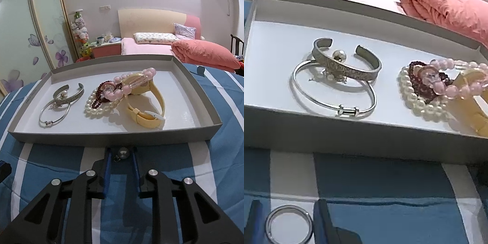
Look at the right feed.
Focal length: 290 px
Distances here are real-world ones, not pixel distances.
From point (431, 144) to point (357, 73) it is 9.1 centimetres.
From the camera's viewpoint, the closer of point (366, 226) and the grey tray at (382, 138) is point (366, 226).
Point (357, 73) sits 24.3 centimetres from the camera.
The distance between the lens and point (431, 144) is 19.6 centimetres.
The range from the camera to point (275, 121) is 15.1 centimetres.
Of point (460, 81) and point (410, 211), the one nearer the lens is point (410, 211).
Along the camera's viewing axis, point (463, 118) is 27.5 centimetres out.
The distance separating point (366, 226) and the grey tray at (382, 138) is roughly 5.5 centimetres.
